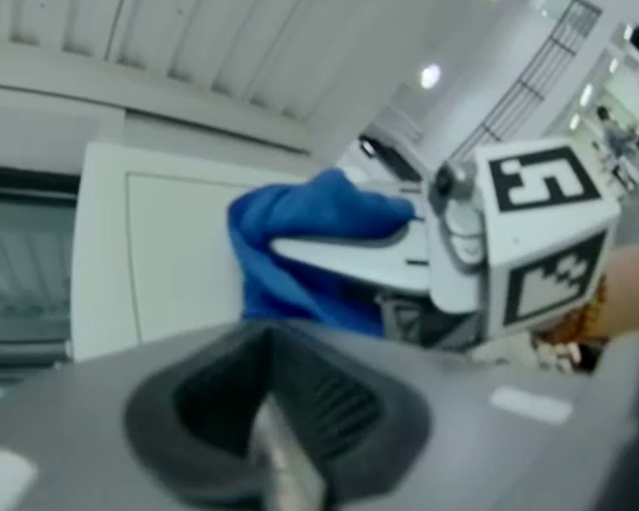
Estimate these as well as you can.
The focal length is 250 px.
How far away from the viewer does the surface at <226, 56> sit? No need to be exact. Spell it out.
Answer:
thirty-six inches
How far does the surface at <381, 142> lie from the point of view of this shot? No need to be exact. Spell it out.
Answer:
two hundred seventeen inches
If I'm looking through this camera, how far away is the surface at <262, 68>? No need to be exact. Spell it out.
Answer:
forty-two inches
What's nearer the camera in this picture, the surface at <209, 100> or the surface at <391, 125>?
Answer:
the surface at <209, 100>
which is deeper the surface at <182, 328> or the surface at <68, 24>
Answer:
the surface at <68, 24>
